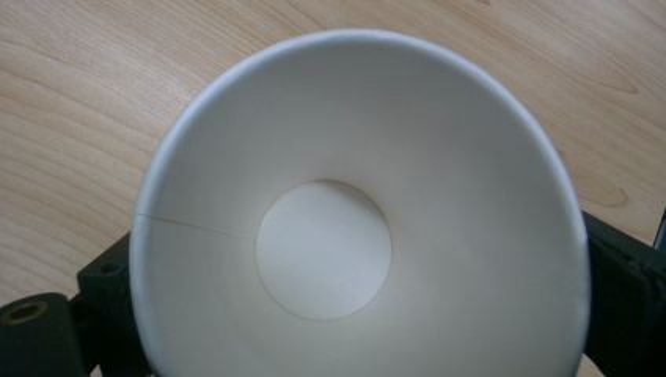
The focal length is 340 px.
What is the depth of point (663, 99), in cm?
19.1
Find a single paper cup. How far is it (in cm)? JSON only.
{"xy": [357, 228], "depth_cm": 12.5}
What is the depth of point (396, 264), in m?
0.115
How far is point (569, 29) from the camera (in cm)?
19.1
